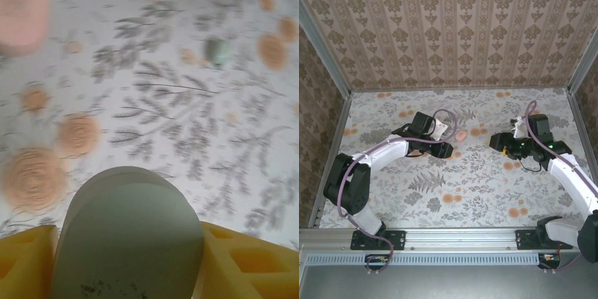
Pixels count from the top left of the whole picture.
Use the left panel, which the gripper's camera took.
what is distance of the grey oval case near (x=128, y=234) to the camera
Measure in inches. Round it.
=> approximately 3 inches
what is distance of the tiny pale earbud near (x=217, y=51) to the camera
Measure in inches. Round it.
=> approximately 9 inches
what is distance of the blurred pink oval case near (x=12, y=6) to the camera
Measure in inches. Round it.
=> approximately 6 inches
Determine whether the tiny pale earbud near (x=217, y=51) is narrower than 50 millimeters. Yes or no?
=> yes
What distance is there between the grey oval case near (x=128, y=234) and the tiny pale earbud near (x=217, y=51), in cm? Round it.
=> approximately 21 centimeters
